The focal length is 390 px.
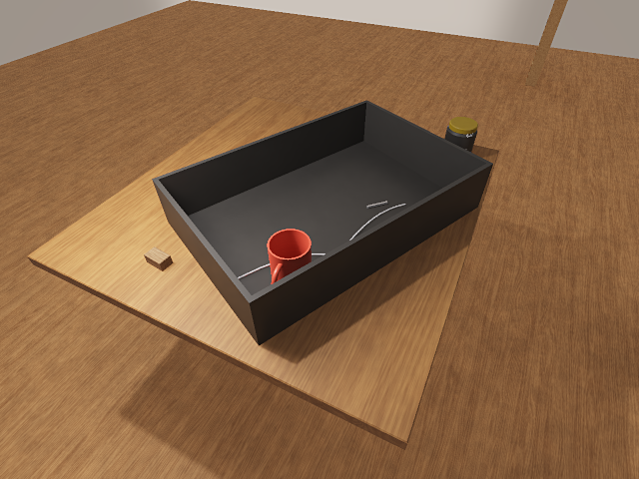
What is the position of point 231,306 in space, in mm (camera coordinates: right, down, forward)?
(-161, 122, 705)

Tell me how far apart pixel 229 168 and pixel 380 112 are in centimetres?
42.8

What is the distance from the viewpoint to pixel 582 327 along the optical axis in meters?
1.64

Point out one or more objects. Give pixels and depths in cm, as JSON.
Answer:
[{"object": "jar", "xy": [462, 132], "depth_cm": 99.1}, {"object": "block", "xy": [158, 258], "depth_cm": 77.0}, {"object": "mug", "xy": [288, 248], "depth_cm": 75.7}]

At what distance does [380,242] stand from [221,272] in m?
0.29

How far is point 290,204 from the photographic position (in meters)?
0.93

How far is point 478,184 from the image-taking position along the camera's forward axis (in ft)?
2.77

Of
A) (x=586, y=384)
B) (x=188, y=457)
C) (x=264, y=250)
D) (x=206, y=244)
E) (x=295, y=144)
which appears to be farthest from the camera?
(x=586, y=384)

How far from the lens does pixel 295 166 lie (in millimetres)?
1019

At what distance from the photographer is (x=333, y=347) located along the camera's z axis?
2.139ft

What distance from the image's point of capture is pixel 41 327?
166.3 cm

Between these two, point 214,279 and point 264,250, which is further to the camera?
point 264,250

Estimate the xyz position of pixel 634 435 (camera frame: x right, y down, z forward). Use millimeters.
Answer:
(1079, 672, 1329)

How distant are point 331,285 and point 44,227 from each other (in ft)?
6.91

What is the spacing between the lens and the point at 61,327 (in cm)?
166.3

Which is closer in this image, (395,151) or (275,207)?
(275,207)

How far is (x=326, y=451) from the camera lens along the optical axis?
51.27 inches

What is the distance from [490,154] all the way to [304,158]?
52.1 centimetres
